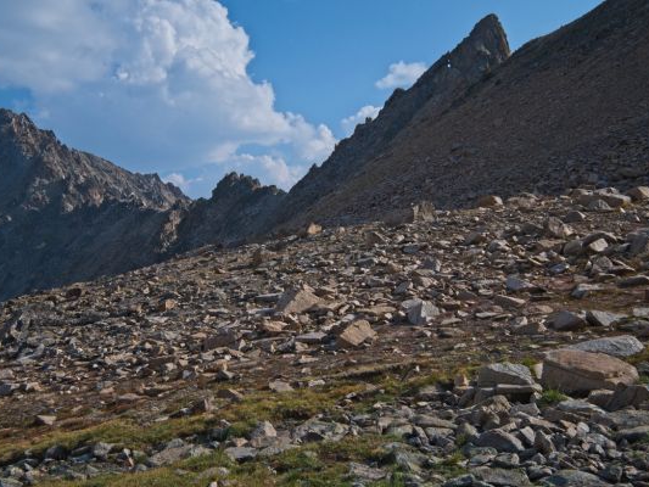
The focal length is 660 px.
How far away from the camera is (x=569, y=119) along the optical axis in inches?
1789

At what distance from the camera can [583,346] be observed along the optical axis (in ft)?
38.9

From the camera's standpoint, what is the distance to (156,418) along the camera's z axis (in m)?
12.4

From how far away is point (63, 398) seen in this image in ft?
49.6

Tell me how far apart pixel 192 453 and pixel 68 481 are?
1.80 metres

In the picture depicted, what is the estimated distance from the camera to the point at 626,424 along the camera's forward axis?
8435 millimetres

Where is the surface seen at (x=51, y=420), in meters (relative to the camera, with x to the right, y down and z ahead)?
(-5.65, 3.67, 13.55)

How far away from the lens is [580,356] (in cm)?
1075

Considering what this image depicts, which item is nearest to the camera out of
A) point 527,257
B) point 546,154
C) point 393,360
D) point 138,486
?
point 138,486

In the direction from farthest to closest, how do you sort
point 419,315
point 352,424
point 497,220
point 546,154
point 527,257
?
point 546,154 > point 497,220 > point 527,257 > point 419,315 > point 352,424

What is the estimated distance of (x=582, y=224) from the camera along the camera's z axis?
79.6 feet

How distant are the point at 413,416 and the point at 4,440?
819 cm

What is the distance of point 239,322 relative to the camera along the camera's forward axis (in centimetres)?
1903

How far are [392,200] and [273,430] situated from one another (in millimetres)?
36446

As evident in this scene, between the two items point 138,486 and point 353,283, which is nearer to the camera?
point 138,486

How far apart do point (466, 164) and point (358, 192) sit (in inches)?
393

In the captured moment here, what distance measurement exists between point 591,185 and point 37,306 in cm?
2684

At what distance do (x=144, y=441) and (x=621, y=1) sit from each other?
202ft

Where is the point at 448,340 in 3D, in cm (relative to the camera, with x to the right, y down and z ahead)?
(275, 215, 1472)

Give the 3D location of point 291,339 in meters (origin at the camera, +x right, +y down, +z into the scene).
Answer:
(-0.82, 2.38, 16.42)

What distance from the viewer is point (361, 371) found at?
12987 millimetres

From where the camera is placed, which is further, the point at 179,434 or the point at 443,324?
the point at 443,324

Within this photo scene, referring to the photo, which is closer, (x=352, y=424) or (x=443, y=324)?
(x=352, y=424)
